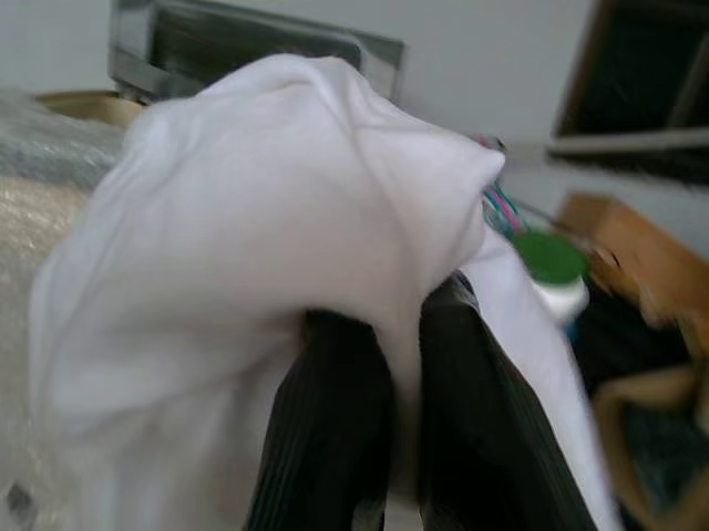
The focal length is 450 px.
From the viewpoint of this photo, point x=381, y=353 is 6.4 centimeters away.
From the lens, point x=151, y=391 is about 9.0 centimeters away.
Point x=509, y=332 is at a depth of 10.9 centimeters.
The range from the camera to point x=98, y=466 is 9.8 centimeters.
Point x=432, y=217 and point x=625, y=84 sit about 102.8 centimeters from each other.
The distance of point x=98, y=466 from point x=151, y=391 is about 2.5 centimeters.
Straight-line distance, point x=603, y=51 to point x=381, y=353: 103.3 centimeters.
